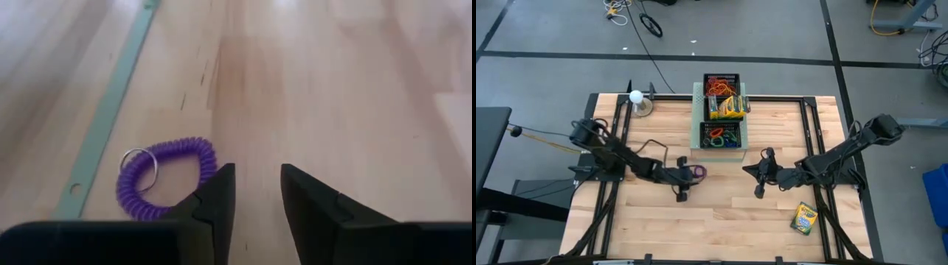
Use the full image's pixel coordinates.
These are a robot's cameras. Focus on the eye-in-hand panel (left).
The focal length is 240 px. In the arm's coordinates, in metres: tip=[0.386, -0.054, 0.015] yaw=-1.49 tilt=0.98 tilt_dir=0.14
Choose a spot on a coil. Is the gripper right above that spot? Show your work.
Coil: pixel (159, 180)
Going straight down, the gripper lands at: (260, 190)
Gap right in the picture: about -0.055 m
Gap up in the picture: about 0.006 m
Picture right, in the arm's axes = (cos(yaw), sin(yaw)) = (cos(-1.49), sin(-1.49)) = (0.081, -0.997)
Picture up, in the arm's axes = (-sin(yaw), cos(yaw)) = (0.997, 0.081)
Move = gap right * picture right + gap up * picture up = -0.055 * (0.081, -0.997) + 0.006 * (0.997, 0.081) = (0.002, 0.055) m
New position = tip + move = (0.386, -0.054) + (0.002, 0.055) = (0.388, 0.001) m
Length of the move = sqrt(0.002^2 + 0.055^2) = 0.055 m
Lined up (within 0.02 m)? 0.055 >= 0.02, so no
